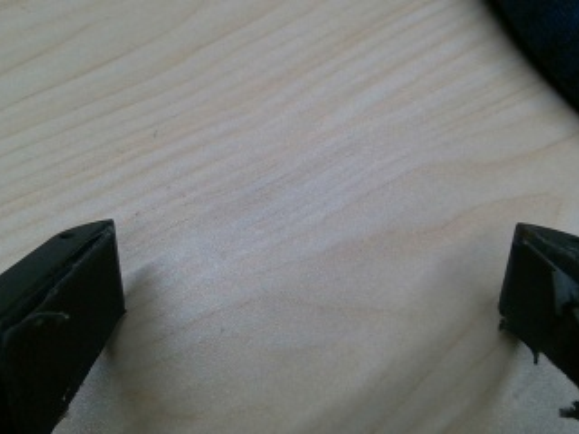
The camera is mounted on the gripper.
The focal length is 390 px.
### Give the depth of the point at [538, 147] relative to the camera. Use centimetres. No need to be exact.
about 12 cm

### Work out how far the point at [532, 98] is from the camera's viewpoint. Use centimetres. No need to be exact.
about 13 cm

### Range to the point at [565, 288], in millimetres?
about 71 mm

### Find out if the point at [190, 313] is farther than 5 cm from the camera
yes

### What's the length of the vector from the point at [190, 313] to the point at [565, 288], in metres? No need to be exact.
about 0.08 m

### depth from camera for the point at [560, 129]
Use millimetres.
about 125 mm

